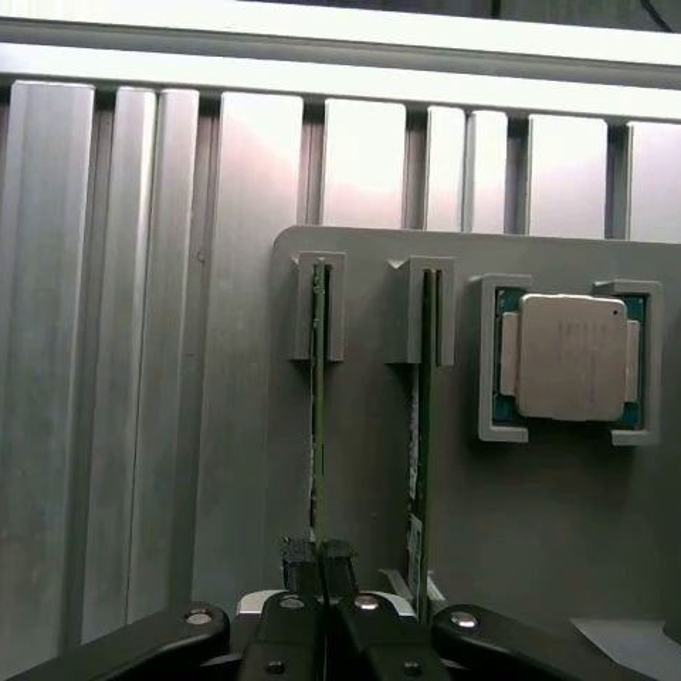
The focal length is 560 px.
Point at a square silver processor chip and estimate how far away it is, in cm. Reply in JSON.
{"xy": [572, 336], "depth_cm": 19.1}
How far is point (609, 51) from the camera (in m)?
0.22
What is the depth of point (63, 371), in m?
0.21
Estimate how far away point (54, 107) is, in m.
0.21
